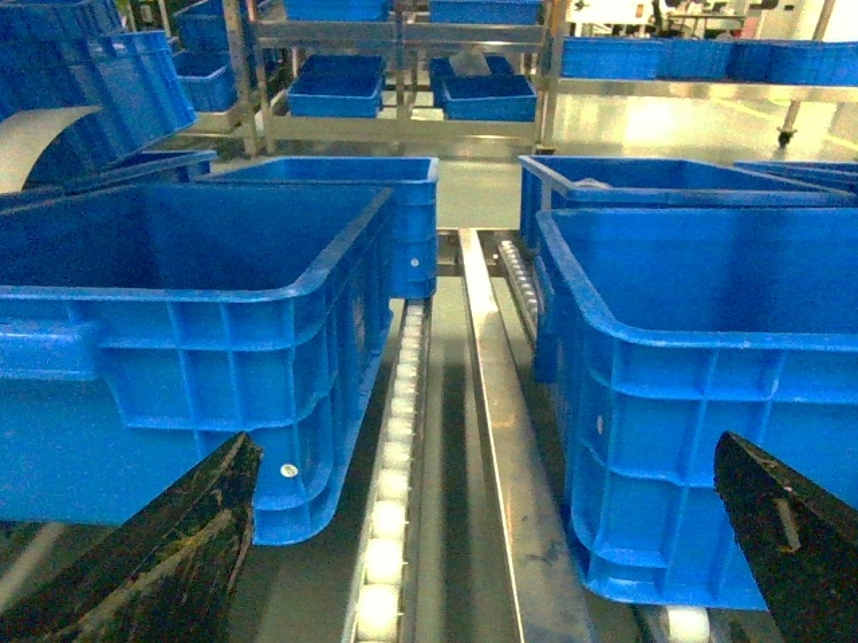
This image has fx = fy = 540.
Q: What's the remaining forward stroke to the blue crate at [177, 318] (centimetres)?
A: 15.5 cm
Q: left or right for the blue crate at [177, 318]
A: left
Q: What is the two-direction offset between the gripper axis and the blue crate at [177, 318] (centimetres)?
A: 13.6 cm to the left and 5.6 cm down
